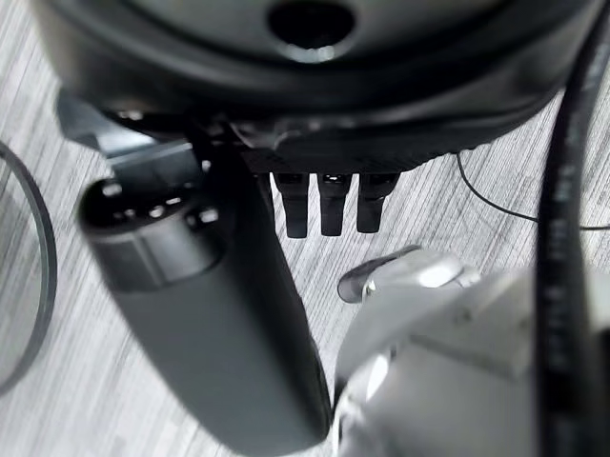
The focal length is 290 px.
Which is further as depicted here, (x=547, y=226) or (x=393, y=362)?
(x=393, y=362)

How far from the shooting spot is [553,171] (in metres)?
0.066

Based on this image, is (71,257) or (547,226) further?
(71,257)

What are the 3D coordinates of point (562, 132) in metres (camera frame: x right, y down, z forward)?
(0.058, -0.024, 0.065)

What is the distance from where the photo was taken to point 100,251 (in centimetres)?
6.0

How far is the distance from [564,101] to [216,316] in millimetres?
93

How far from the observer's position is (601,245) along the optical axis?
536 mm

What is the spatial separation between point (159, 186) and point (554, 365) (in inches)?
3.46

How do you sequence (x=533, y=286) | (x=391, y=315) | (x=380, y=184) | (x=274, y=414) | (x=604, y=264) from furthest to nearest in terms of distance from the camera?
1. (x=604, y=264)
2. (x=391, y=315)
3. (x=380, y=184)
4. (x=274, y=414)
5. (x=533, y=286)

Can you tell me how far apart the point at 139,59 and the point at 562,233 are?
8.9cm

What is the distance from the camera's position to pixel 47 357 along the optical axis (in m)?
0.636

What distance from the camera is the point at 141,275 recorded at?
0.202 ft

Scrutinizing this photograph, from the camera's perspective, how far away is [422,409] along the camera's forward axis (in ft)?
0.287

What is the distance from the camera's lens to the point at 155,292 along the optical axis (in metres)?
0.063

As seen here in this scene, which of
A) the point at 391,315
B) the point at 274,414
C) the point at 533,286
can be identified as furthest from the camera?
the point at 391,315

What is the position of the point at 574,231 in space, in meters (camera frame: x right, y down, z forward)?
(0.059, -0.001, 0.063)

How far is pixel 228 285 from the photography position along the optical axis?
0.066 m

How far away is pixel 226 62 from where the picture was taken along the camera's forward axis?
48mm

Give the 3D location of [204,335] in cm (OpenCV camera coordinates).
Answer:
(-2.4, 2.4, 7.1)

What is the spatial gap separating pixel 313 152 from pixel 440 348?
3.31 inches

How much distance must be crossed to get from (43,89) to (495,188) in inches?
35.06

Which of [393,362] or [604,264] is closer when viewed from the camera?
[393,362]

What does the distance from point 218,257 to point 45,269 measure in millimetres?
757
